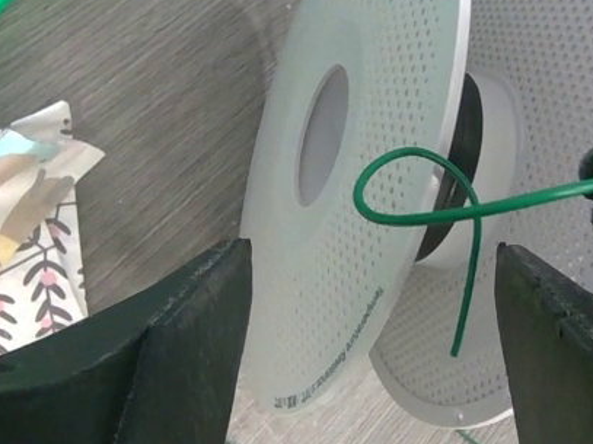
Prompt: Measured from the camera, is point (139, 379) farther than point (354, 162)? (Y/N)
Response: N

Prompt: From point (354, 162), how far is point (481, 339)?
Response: approximately 8.0 centimetres

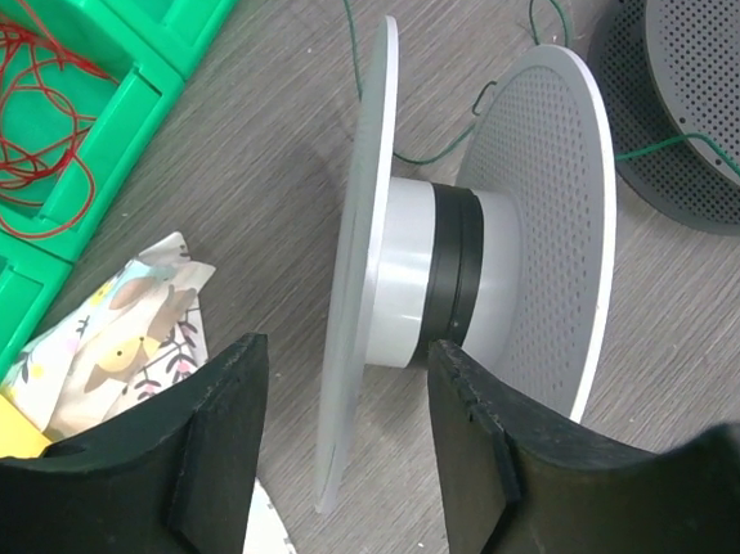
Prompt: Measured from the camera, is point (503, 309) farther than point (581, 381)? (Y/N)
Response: Y

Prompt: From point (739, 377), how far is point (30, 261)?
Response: approximately 42.9 centimetres

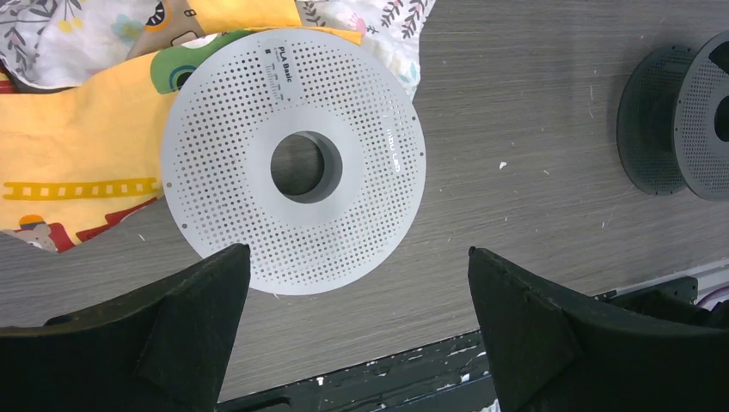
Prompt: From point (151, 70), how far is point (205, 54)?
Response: approximately 4.3 centimetres

